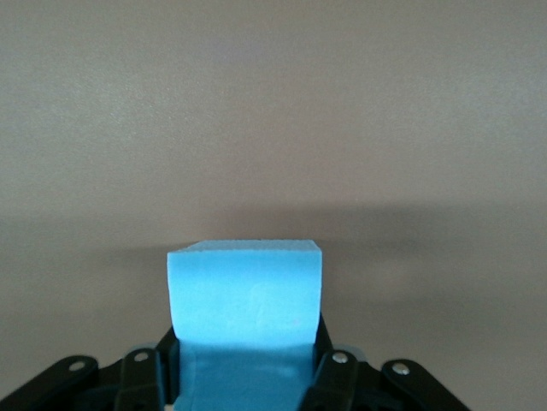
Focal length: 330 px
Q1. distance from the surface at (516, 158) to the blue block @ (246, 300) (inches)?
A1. 6.8 inches

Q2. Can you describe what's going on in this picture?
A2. A light blue block sits between the black fingers of a gripper at the bottom of the view. Behind it is a plain greyish-beige surface with a soft, darker shadowy band across it.

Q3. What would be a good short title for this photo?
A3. Blue block between black gripper fingers

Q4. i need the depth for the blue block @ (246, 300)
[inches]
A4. 5.0 inches

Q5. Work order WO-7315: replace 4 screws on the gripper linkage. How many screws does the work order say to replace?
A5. The work order says to replace 4 screws.

